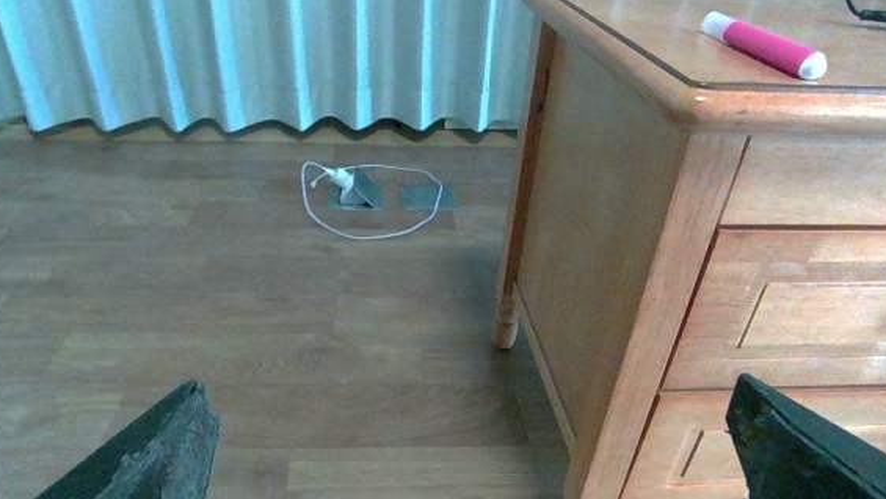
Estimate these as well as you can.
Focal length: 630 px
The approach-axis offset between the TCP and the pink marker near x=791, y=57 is 12.3 inches.
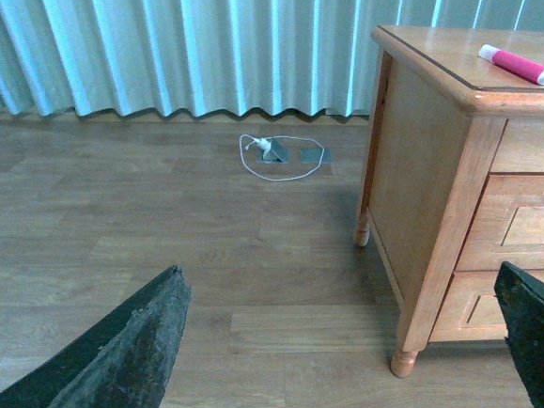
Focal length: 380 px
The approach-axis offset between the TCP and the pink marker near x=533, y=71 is 12.3 inches.
